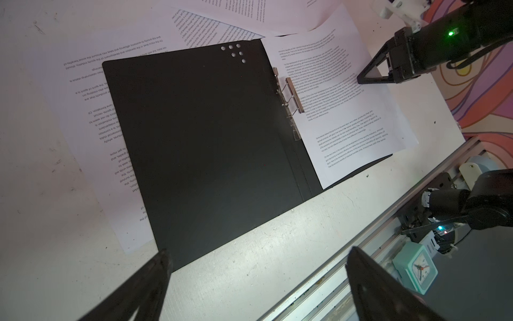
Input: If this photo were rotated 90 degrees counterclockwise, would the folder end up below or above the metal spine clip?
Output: below
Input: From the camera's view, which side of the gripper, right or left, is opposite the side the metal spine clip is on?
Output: left
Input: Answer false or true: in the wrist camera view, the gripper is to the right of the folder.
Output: true
